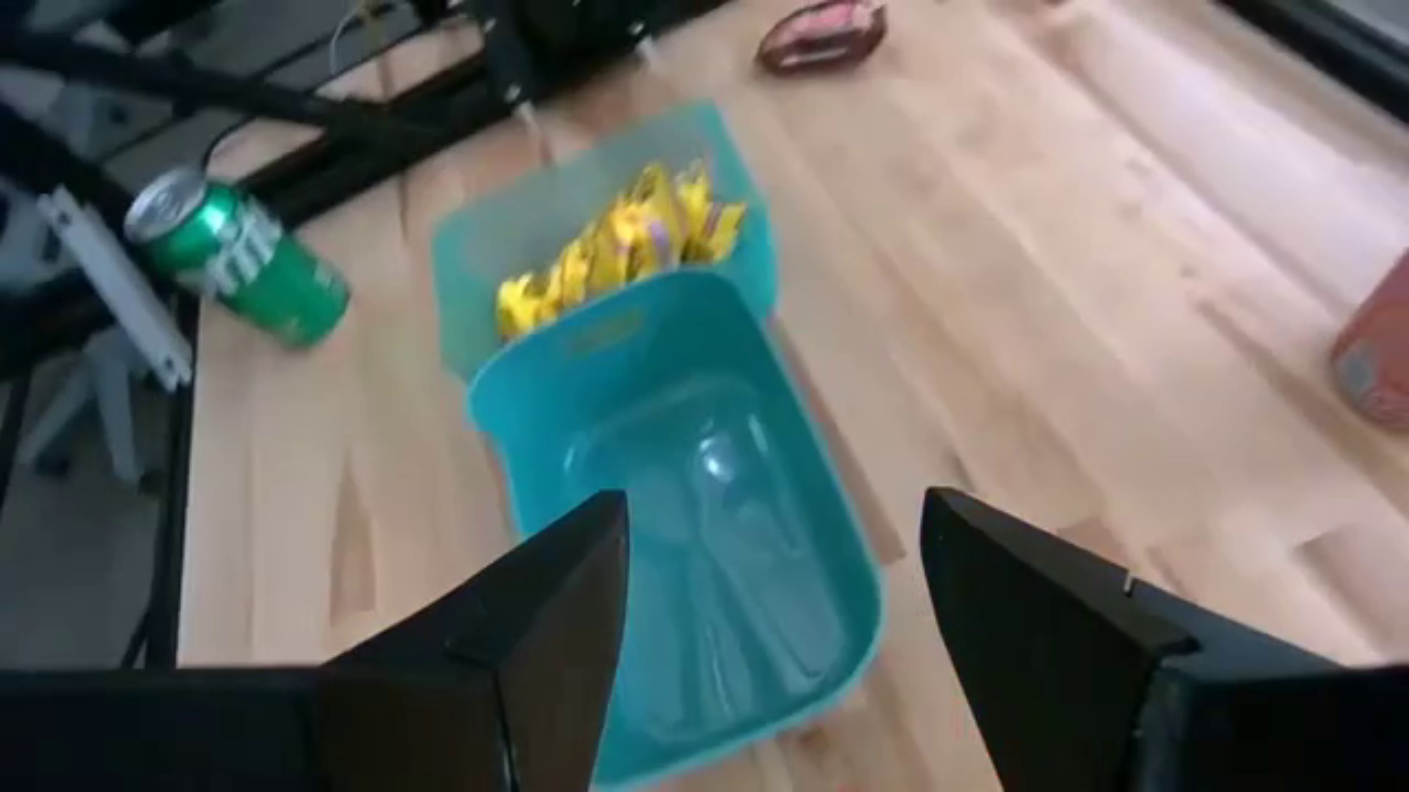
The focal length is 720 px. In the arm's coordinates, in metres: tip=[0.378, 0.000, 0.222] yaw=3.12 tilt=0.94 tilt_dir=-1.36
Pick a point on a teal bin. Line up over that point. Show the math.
Teal bin: pixel (685, 529)
Spot straight below the gripper: (910, 714)
Offset right in the image ≈ -0.099 m
Offset up in the image ≈ 0.088 m
Image right, in the arm's axes = (cos(yaw), sin(yaw)) = (cos(3.12), sin(3.12)) = (-1.000, 0.022)
Image up, in the arm's axes = (-sin(yaw), cos(yaw)) = (-0.022, -1.000)
Move = offset right × image right + offset up × image up = -0.099 × (-1.000, 0.022) + 0.088 × (-0.022, -1.000) = (0.097, -0.090) m
New position = tip + move = (0.378, 0.000) + (0.097, -0.090) = (0.475, -0.090) m
Length of the move = √(0.097² + (-0.090)²) = 0.132 m
Lined up to begin with (within 0.02 m)? 0.132 ≥ 0.02, so no
